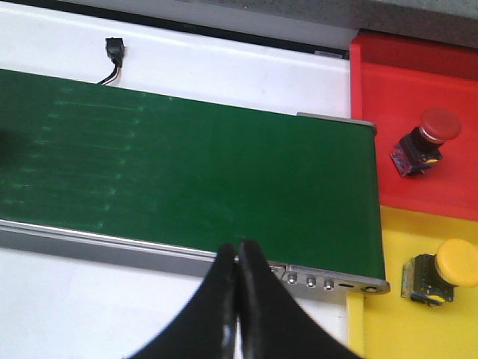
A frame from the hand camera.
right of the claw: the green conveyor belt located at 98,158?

No

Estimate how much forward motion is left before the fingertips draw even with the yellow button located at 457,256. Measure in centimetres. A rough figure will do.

15 cm

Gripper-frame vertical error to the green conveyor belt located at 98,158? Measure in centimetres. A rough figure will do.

3 cm down

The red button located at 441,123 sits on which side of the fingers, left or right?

Right

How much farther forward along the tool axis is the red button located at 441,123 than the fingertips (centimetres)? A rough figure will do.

25 cm

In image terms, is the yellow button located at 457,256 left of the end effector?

No

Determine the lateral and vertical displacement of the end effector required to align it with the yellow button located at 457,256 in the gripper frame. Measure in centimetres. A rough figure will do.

17 cm right, then 9 cm down

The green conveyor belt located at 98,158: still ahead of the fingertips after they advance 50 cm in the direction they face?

No

